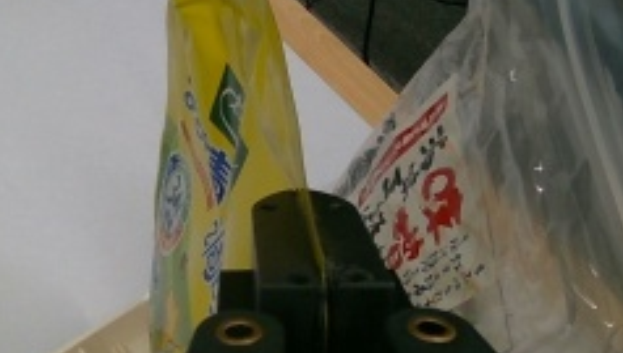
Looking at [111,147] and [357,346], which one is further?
[111,147]

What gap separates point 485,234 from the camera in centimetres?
19.9

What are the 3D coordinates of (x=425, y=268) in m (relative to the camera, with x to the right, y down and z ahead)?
(0.044, 0.036, 0.227)

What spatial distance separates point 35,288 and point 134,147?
0.13m

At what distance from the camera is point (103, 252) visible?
371 millimetres

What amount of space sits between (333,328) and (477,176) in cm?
14.4

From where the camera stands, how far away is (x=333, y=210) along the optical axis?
0.11m

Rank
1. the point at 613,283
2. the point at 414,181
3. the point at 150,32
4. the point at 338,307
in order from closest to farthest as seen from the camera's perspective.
the point at 338,307 → the point at 613,283 → the point at 414,181 → the point at 150,32

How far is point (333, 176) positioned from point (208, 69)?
343mm

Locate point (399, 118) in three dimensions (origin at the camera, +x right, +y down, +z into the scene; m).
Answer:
(0.041, -0.028, 0.282)

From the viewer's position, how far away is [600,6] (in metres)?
0.18

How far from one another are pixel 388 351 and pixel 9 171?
38.4 centimetres

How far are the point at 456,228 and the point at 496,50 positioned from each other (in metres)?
0.07

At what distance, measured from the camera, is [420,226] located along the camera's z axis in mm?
235

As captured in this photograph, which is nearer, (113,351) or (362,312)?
(362,312)

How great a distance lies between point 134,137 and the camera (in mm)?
431

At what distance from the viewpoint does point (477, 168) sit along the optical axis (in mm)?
211

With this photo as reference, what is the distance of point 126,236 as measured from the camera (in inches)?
15.07

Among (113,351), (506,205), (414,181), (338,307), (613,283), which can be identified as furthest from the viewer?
(113,351)

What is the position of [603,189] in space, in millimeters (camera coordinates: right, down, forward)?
(77, 4, 161)

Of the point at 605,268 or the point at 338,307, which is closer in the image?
the point at 338,307

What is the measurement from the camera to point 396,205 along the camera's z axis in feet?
0.84
